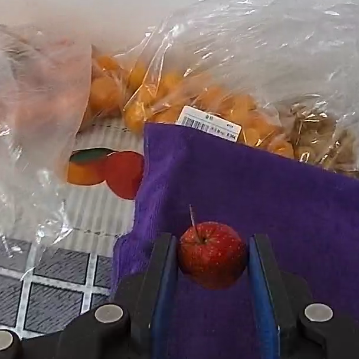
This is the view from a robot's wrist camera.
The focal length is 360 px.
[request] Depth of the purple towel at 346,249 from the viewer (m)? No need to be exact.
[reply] Roughly 0.30 meters.
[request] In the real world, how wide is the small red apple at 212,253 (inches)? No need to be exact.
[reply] Roughly 1 inch.
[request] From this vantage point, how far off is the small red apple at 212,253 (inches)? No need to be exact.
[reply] Roughly 5 inches.
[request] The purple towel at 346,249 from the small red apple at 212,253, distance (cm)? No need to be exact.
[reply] Roughly 22 centimeters.
